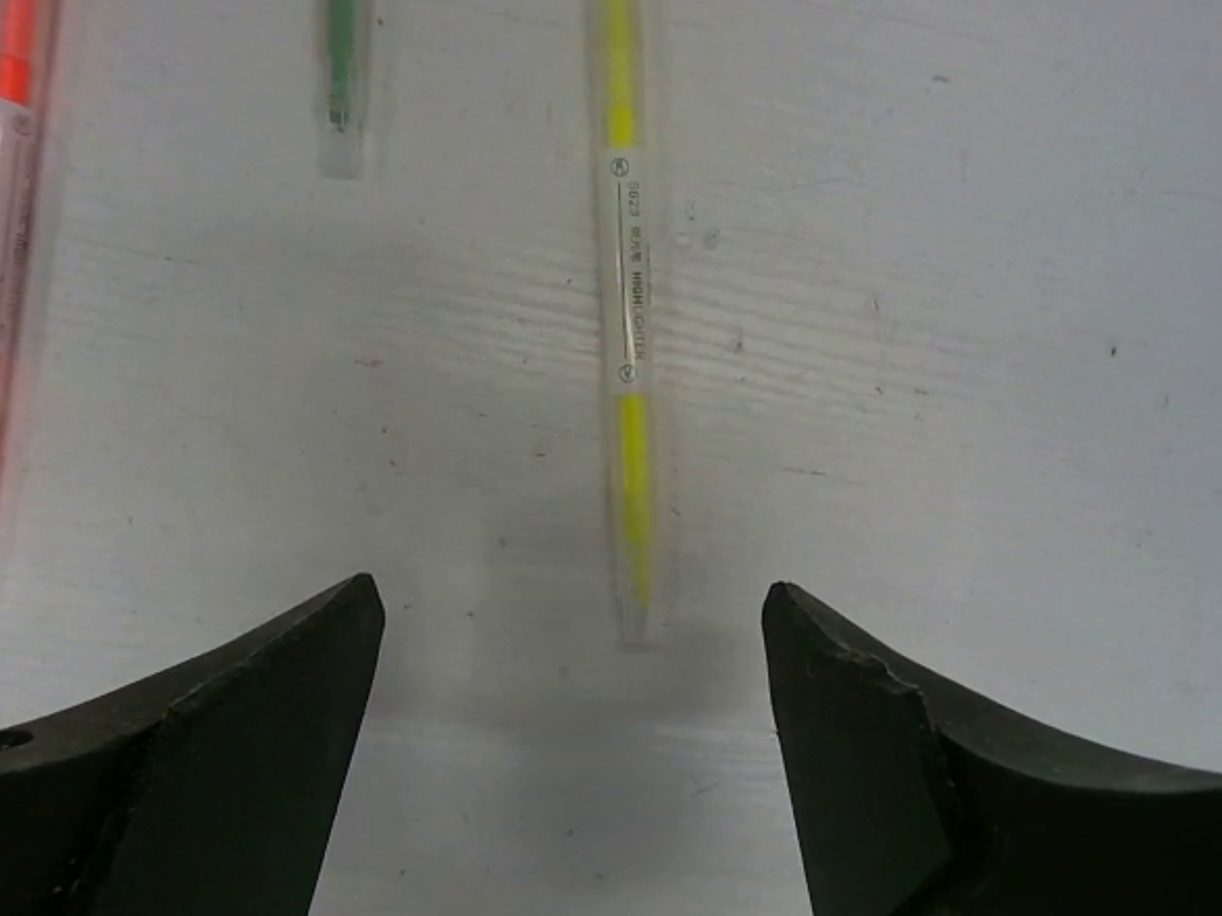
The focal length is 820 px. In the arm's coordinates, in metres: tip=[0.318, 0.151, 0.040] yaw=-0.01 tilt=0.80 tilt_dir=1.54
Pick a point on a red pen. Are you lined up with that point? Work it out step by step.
Red pen: at (1, 182)
Going straight down, the gripper lands at: (572, 576)
Error right in the picture ≈ -0.114 m
Error up in the picture ≈ 0.080 m
Picture right, in the arm's axes = (cos(yaw), sin(yaw)) = (cos(-0.01), sin(-0.01)) = (1.000, -0.010)
Picture up, in the arm's axes = (-sin(yaw), cos(yaw)) = (0.010, 1.000)
Move = error right · picture right + error up · picture up = -0.114 · (1.000, -0.010) + 0.080 · (0.010, 1.000) = (-0.113, 0.081) m
New position = tip + move = (0.318, 0.151) + (-0.113, 0.081) = (0.205, 0.232) m
Length of the move = √((-0.113)² + 0.081²) = 0.139 m
Lined up (within 0.02 m)? 0.139 ≥ 0.02, so no
